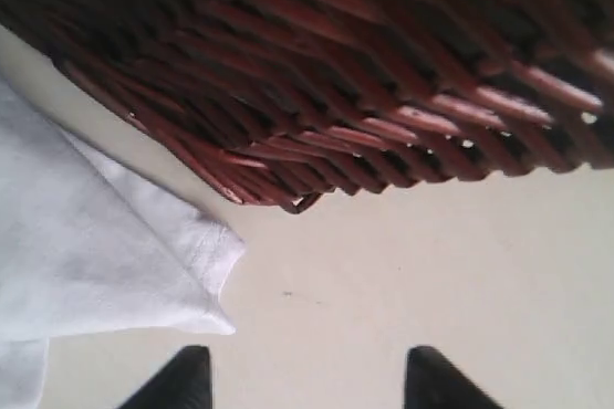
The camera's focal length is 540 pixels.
If the end effector travels 2 in straight along where it's pointed, does it stop short of the cloth at pixel [73, 247]? Answer yes or no. -> yes
From the jaws, how far left or right is the cloth at pixel [73, 247]? Use a full sentence. -> The sideways correction needed to align the end effector with the cloth at pixel [73, 247] is 3.6 in left.
